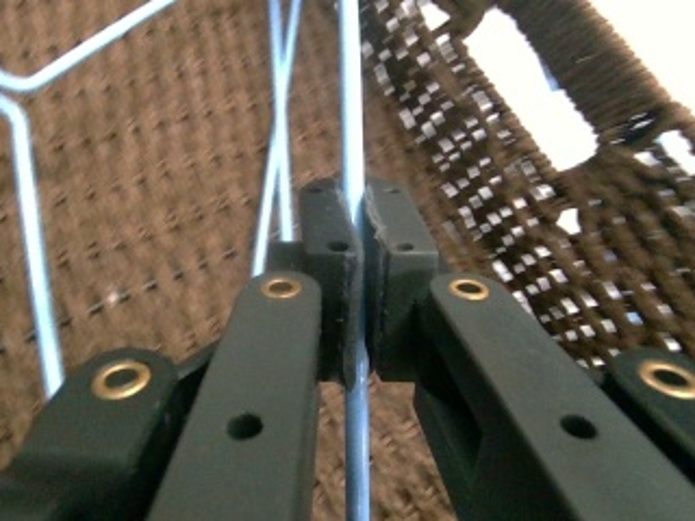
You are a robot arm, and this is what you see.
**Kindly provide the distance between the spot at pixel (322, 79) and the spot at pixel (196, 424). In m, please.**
approx 0.242m

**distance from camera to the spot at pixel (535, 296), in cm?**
Depth: 23.5cm.

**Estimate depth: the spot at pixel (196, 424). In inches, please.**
2.0in, roughly.

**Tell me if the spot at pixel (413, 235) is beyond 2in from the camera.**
Yes.

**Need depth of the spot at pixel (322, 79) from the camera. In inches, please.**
10.3in from the camera.

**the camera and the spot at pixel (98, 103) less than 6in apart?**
No.

